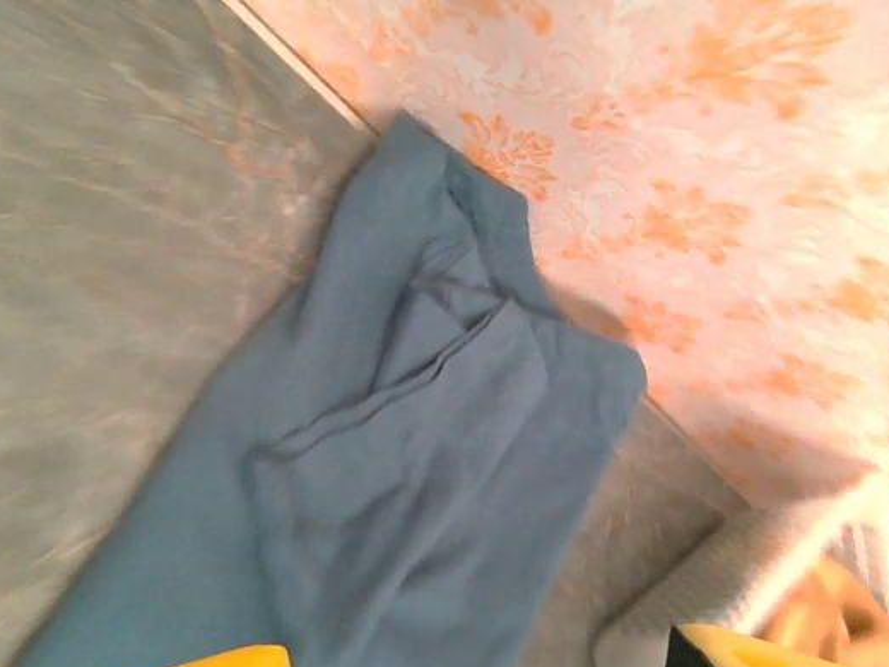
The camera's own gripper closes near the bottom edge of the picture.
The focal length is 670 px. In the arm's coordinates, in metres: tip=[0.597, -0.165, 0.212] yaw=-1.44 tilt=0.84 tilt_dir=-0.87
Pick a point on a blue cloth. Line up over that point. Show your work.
Blue cloth: at (368, 495)
Going straight down, the gripper lands at: (108, 499)
Gap right in the image ≈ 0.109 m
Gap up in the image ≈ -0.011 m
Image right, in the arm's axes = (cos(yaw), sin(yaw)) = (cos(-1.44), sin(-1.44)) = (0.130, -0.991)
Image up, in the arm's axes = (-sin(yaw), cos(yaw)) = (0.991, 0.130)
Move = gap right × image right + gap up × image up = 0.109 × (0.130, -0.991) + (-0.011) × (0.991, 0.130) = (0.003, -0.109) m
Target = tip + move = (0.597, -0.165) + (0.003, -0.109) = (0.600, -0.274) m
Length of the move = √(0.003² + (-0.109)²) = 0.109 m
Lined up before moving (within 0.02 m)? 0.109 ≥ 0.02, so no
